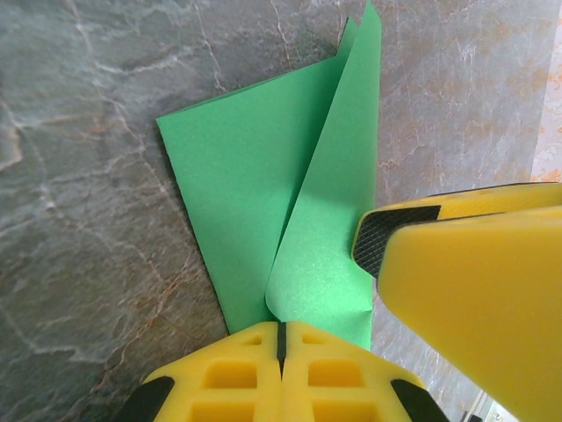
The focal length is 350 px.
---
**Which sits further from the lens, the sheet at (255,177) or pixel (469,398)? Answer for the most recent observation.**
Pixel (469,398).

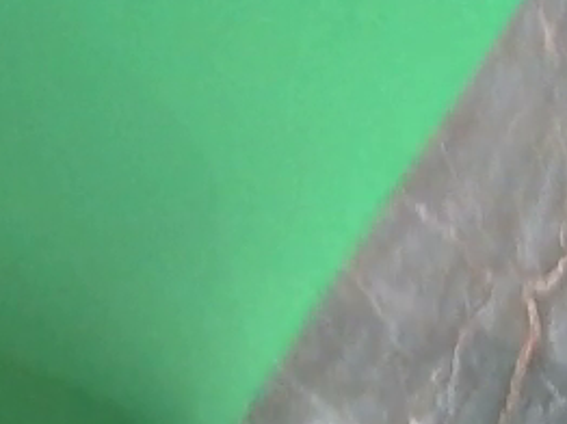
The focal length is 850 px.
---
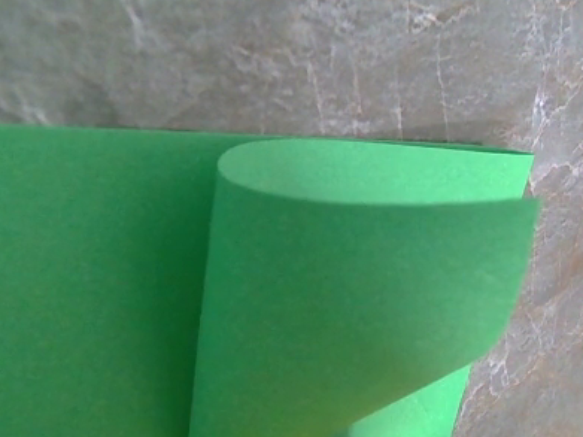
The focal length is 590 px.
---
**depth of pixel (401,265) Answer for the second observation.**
0.123 m.

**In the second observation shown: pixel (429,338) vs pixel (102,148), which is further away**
Pixel (429,338).

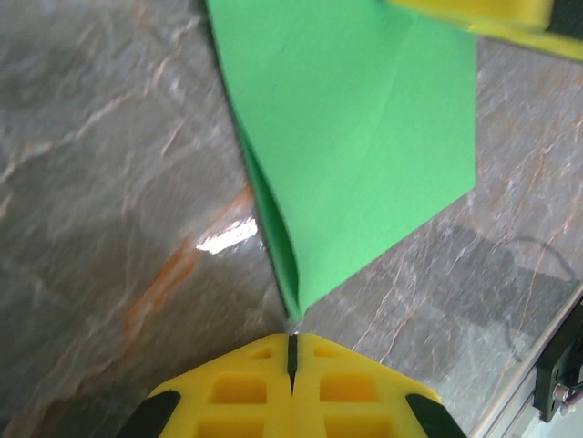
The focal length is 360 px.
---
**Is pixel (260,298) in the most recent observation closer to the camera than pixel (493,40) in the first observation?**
Yes.

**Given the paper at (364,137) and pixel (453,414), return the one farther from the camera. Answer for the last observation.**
Pixel (453,414).

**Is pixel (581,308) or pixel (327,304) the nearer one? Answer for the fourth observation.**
Pixel (327,304).

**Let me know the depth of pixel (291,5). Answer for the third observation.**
0.062 m.

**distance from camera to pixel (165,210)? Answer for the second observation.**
0.093 m.

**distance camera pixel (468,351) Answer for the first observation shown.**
0.053 m.

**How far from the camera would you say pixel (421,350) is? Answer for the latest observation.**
0.144 m.

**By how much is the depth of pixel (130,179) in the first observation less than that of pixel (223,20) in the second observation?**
0.035 m.

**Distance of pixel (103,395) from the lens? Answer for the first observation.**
0.063 m.

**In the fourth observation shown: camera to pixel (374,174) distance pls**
0.101 m.

